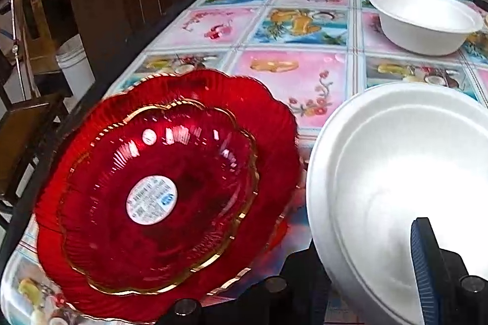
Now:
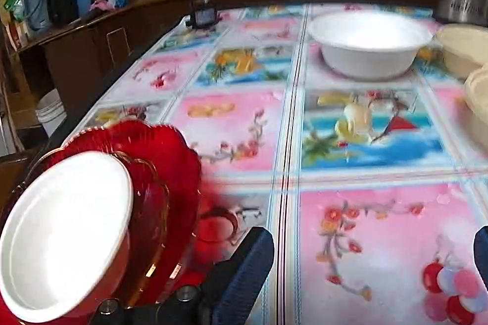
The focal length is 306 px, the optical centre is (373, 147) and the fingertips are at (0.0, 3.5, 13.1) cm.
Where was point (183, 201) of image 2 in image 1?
[268, 151]
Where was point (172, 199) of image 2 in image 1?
[258, 148]
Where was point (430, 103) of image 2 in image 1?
[477, 83]
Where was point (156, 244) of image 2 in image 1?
[245, 190]
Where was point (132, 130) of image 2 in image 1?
[207, 79]
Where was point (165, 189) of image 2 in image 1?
[251, 139]
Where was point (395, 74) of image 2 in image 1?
[446, 53]
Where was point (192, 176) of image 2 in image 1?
[283, 127]
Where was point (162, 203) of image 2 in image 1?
[248, 152]
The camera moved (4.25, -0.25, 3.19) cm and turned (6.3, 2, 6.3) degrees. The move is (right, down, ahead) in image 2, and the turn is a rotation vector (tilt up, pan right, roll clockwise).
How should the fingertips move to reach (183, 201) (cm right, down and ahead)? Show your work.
Same point in image 1: (268, 151)
Lens distortion: too large to triangulate
Depth ≈ 15.2 cm
Right of the camera ≈ -11.0 cm
Down from the camera ≈ 3.1 cm
From the fingertips = (right, down, depth) - fingertips = (-11.0, 3.1, 15.2) - (0.0, 3.5, 13.1) = (-11.0, -0.4, 2.1) cm
If I closed now, would that point be between the fingertips? no
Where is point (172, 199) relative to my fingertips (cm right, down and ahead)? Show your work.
Same point in image 1: (258, 148)
Lens distortion: too large to triangulate
Depth ≈ 15.7 cm
Right of the camera ≈ -12.3 cm
Down from the camera ≈ 3.1 cm
From the fingertips = (right, down, depth) - fingertips = (-12.3, 3.1, 15.7) - (0.0, 3.5, 13.1) = (-12.3, -0.4, 2.6) cm
If I closed now, would that point be between the fingertips? no
